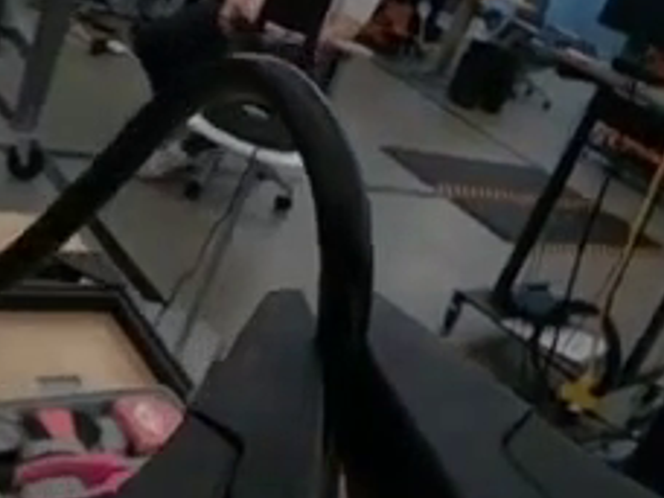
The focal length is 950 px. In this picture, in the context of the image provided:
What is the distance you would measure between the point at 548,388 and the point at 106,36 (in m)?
2.930

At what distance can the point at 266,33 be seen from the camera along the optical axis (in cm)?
211.7

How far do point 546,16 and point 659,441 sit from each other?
4.077 meters

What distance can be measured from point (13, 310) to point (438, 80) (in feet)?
18.994

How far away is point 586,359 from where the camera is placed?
3013 millimetres

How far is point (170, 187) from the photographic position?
11.822 feet

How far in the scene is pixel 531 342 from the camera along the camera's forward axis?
311.8cm

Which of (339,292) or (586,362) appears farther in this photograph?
(586,362)

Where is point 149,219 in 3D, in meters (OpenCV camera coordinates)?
(-0.644, -0.104, 3.273)

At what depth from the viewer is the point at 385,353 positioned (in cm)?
8.8

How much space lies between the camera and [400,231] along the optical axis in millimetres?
4116

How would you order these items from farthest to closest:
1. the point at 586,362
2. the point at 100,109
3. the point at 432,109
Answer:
the point at 432,109 > the point at 100,109 > the point at 586,362

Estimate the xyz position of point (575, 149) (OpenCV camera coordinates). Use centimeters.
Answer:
(85.3, -35.8, 343.1)

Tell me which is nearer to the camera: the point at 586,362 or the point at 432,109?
the point at 586,362

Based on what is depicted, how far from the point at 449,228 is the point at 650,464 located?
7.255 ft

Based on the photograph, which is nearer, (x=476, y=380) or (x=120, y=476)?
(x=476, y=380)

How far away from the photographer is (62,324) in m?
0.903

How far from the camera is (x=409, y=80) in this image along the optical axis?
21.522 ft

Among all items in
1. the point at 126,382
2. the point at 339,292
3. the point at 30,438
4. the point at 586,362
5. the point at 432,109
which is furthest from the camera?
the point at 432,109

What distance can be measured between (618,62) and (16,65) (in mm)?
2162

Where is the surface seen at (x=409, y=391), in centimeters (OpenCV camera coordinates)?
(0.6, 1.2, 8.0)

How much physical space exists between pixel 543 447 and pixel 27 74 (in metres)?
3.311

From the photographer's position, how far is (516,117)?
20.851 feet
